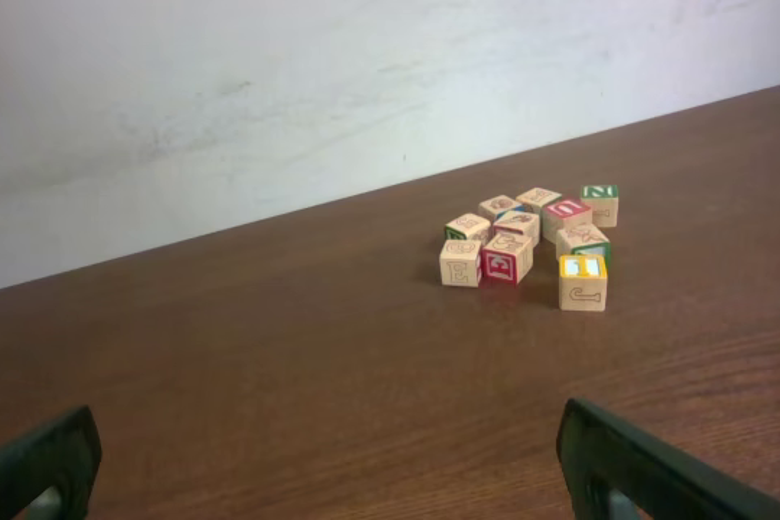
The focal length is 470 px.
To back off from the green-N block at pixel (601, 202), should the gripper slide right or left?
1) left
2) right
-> 1) left
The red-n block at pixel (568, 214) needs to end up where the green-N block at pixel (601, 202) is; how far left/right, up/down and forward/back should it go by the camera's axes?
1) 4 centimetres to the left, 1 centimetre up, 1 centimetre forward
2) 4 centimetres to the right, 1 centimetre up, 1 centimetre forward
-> 2) 4 centimetres to the right, 1 centimetre up, 1 centimetre forward
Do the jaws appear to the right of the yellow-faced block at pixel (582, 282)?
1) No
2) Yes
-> 1) No
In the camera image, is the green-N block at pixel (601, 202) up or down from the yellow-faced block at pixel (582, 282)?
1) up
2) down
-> 1) up
